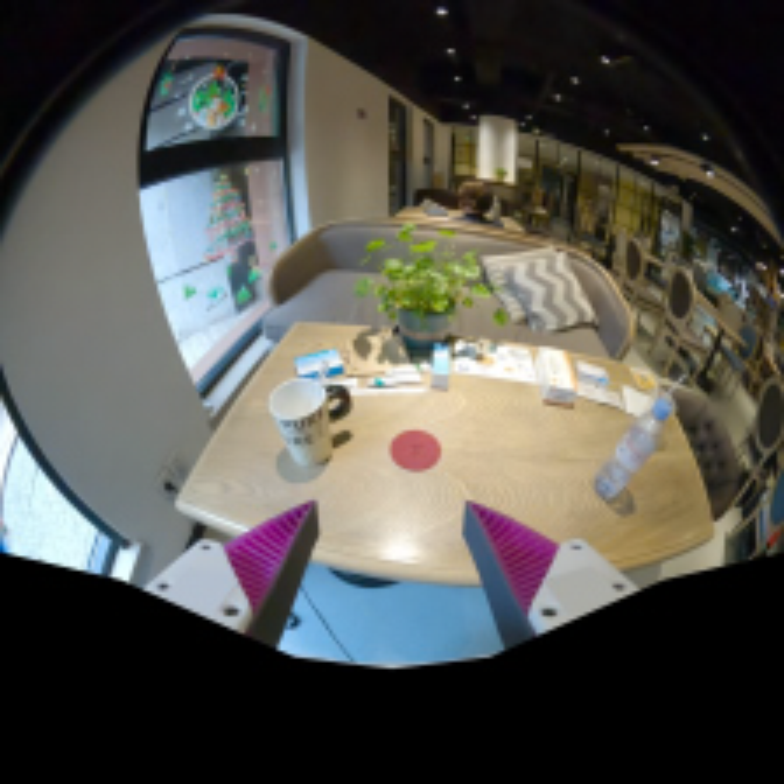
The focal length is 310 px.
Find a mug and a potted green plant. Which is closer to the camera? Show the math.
Mug: at (309, 435), depth ≈ 45.2 cm
Potted green plant: at (421, 288), depth ≈ 64.6 cm
Depths: 45.2 < 64.6
Closer to the camera: mug
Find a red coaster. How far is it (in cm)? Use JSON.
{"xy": [411, 449], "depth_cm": 54.0}
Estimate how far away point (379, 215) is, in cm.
306.9
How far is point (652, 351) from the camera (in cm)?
211.9
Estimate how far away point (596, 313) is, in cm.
131.6
